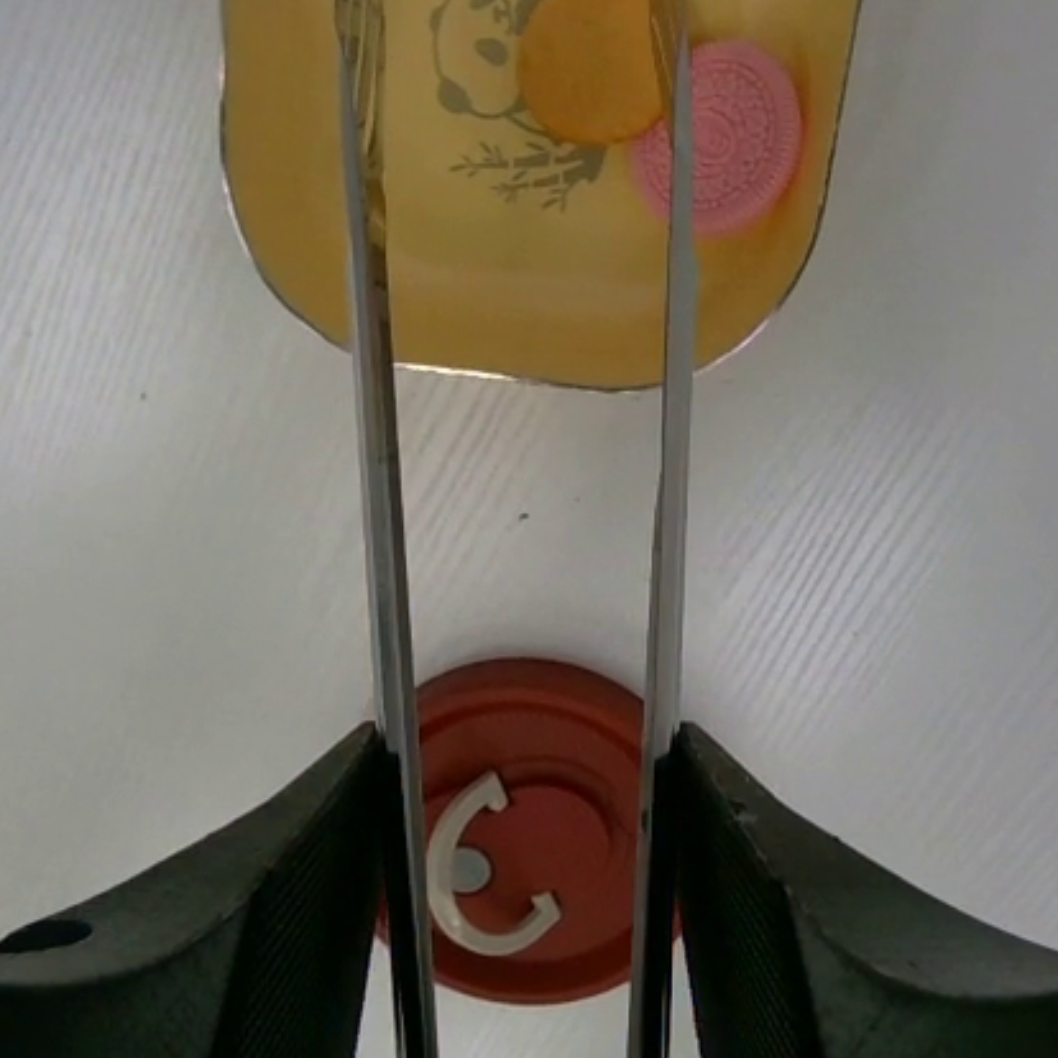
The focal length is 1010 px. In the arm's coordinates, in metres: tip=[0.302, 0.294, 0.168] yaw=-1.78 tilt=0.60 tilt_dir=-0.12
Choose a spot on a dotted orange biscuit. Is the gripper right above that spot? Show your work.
Dotted orange biscuit: pixel (586, 75)
Spot straight below the gripper: (563, 522)
Error right in the picture ≈ 0.005 m
Error up in the picture ≈ 0.118 m
Picture right, in the arm's axes = (cos(yaw), sin(yaw)) = (cos(-1.78), sin(-1.78)) = (-0.208, -0.978)
Picture up, in the arm's axes = (-sin(yaw), cos(yaw)) = (0.978, -0.208)
Move = error right × picture right + error up × picture up = 0.005 × (-0.208, -0.978) + 0.118 × (0.978, -0.208) = (0.114, -0.029) m
Target = tip + move = (0.302, 0.294) + (0.114, -0.029) = (0.416, 0.265) m
Distance to move = √(0.114² + (-0.029)²) = 0.118 m
Lined up (within 0.02 m)? 0.118 ≥ 0.02, so no
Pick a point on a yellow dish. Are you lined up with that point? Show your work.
Yellow dish: pixel (525, 236)
Spot straight below the gripper: (563, 522)
Error right in the picture ≈ -0.011 m
Error up in the picture ≈ 0.080 m
Picture right, in the arm's axes = (cos(yaw), sin(yaw)) = (cos(-1.78), sin(-1.78)) = (-0.208, -0.978)
Picture up, in the arm's axes = (-sin(yaw), cos(yaw)) = (0.978, -0.208)
Move = error right × picture right + error up × picture up = -0.011 × (-0.208, -0.978) + 0.080 × (0.978, -0.208) = (0.081, -0.006) m
Target = tip + move = (0.302, 0.294) + (0.081, -0.006) = (0.383, 0.288) m
Distance to move = √(0.081² + (-0.006)²) = 0.081 m
Lined up (within 0.02 m)? 0.081 ≥ 0.02, so no
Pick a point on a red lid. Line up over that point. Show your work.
Red lid: pixel (545, 727)
Spot straight below the gripper: (563, 522)
Error right in the picture ≈ -0.005 m
Error up in the picture ≈ -0.060 m
Picture right, in the arm's axes = (cos(yaw), sin(yaw)) = (cos(-1.78), sin(-1.78)) = (-0.208, -0.978)
Picture up, in the arm's axes = (-sin(yaw), cos(yaw)) = (0.978, -0.208)
Move = error right × picture right + error up × picture up = -0.005 × (-0.208, -0.978) + (-0.060) × (0.978, -0.208) = (-0.058, 0.017) m
Target = tip + move = (0.302, 0.294) + (-0.058, 0.017) = (0.244, 0.311) m
Distance to move = √((-0.058)² + 0.017²) = 0.060 m
Lined up before the move (within 0.02 m)? 0.060 ≥ 0.02, so no
